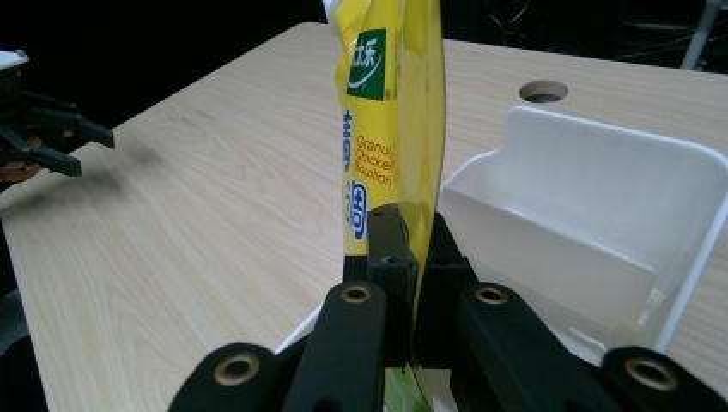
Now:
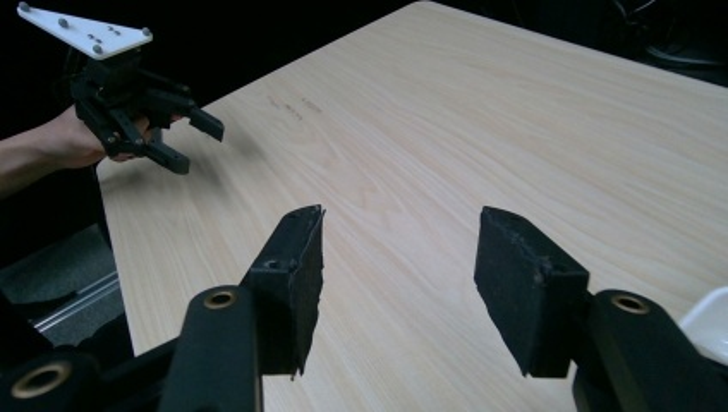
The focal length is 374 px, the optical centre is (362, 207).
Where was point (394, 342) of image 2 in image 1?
[261, 268]
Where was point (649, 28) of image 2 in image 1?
[525, 37]
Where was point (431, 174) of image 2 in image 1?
[300, 144]
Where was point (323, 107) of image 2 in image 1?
[214, 113]
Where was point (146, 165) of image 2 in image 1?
[49, 187]
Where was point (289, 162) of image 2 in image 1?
[182, 159]
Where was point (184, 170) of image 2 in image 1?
[76, 172]
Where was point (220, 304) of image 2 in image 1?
on the gripper
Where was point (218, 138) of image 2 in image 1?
[110, 145]
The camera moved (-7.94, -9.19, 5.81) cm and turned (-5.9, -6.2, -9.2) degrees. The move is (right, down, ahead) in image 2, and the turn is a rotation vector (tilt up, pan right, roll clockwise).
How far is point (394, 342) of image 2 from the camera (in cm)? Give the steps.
Same point in image 1: (261, 268)
Lens distortion: small
With the camera's turn undone = (261, 268) rotated by (5.9, 6.2, 9.2) degrees = (299, 215)
Parallax in y = 215 - 342 = -127 px
Pixels from centre = 215 - 207 = 8 px
Depth = (focal length * move down - pixels from centre * move ahead) / parallax = (374 * (-9.19) - 8 * 5.81) / (-127) = (-3437.06 - 46.48) / (-127) = -3483.54 / (-127) = 27.4 cm
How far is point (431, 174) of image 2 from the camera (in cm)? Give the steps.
Same point in image 1: (300, 144)
Lens distortion: small
With the camera's turn undone = (300, 144) rotated by (5.9, 6.2, 9.2) degrees = (354, 99)
Parallax in x = 354 - 431 = -77 px
Pixels from centre = 354 - 362 = -8 px
Depth = (focal length * move right - pixels from centre * move ahead) / parallax = (374 * (-7.94) - (-8) * 5.81) / (-77) = (-2969.56 - (-46.48)) / (-77) = -2923.08 / (-77) = 38.0 cm
